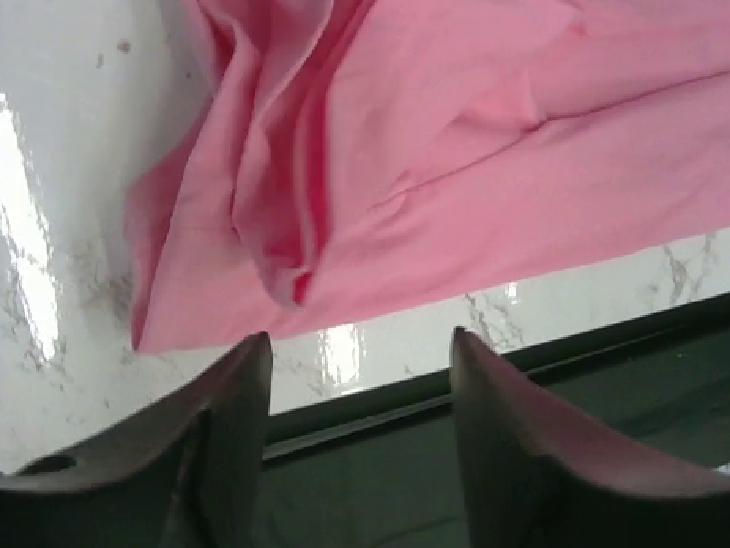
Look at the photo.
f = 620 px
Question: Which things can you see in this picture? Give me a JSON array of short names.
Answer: ["cloth", "marble-patterned surface", "gripper fingers"]

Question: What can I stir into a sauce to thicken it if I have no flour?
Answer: Cornstarch mixed with cold water

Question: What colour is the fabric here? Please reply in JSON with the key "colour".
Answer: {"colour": "pink"}

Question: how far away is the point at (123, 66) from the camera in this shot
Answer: Somewhere near 253 millimetres.

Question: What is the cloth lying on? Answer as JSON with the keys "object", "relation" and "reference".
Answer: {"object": "cloth", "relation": "on", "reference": "white marble-patterned surface"}

